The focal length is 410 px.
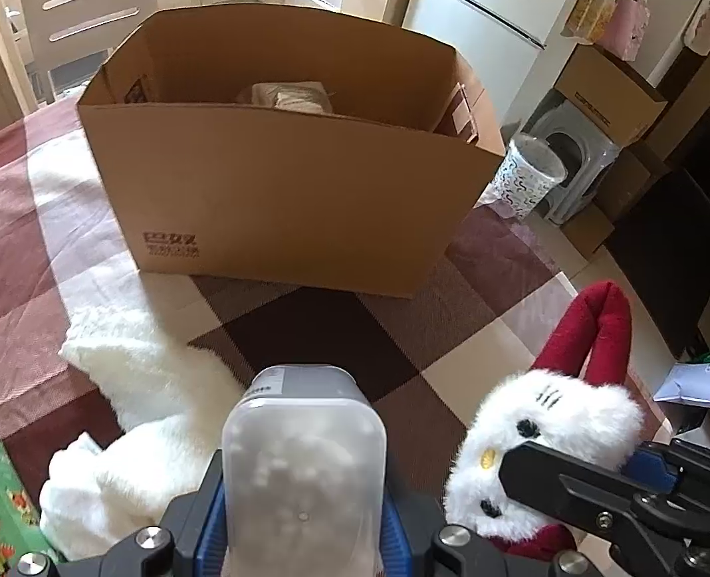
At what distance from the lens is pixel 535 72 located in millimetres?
940

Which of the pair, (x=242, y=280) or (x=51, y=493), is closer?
(x=51, y=493)

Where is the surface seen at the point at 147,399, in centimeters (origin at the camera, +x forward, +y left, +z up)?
(26.4, 15.2, -7.9)

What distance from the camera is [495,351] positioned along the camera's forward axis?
0.318 metres

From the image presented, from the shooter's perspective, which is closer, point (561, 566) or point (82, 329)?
point (561, 566)

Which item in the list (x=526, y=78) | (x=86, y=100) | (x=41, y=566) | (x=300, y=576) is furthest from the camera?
(x=526, y=78)

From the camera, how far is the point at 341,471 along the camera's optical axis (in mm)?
89

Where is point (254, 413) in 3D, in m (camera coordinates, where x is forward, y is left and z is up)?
(0.090, 0.023, -0.029)

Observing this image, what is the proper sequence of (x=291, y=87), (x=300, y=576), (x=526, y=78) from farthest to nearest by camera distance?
(x=526, y=78) → (x=291, y=87) → (x=300, y=576)

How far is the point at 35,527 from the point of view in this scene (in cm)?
18.5

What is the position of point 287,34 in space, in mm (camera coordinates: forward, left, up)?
(286, 47, 211)

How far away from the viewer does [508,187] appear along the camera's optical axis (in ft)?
4.366

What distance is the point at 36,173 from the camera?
0.374 metres

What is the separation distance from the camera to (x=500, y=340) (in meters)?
0.323

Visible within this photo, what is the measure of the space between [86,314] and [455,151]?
12.39 inches

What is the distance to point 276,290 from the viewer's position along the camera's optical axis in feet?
1.103

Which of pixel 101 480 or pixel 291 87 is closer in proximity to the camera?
pixel 101 480

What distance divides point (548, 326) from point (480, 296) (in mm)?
67

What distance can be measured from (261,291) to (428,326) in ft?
0.463

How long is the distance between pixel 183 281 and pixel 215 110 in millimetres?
184

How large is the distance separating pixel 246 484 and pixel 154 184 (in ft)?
0.681

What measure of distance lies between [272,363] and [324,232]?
111mm

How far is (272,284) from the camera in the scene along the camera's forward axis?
33.5 centimetres
